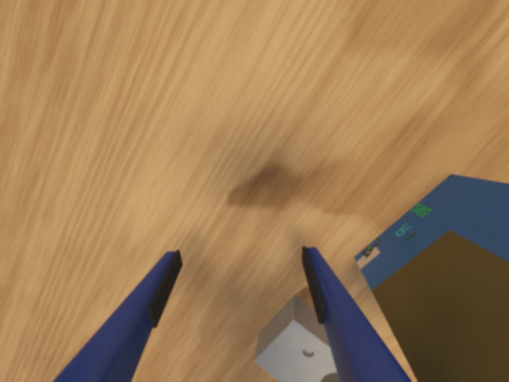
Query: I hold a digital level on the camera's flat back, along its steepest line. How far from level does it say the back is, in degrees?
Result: 15 deg.
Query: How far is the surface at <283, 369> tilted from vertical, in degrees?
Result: 90 deg.
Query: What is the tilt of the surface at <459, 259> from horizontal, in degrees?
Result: 90 deg.
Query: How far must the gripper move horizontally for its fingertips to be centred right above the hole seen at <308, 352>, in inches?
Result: 3 inches.
